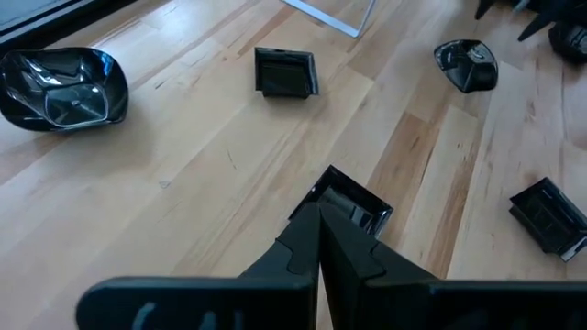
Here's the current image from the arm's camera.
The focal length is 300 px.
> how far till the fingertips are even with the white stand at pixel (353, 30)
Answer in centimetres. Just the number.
32.1
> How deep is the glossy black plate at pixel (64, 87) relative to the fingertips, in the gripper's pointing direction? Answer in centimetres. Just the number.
14.7
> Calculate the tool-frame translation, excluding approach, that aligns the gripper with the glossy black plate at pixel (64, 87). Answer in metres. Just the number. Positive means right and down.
[-0.196, -0.035]
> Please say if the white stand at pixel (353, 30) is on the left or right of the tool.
right
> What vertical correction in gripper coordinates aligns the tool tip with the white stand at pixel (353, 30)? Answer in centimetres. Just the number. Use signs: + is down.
-9.1
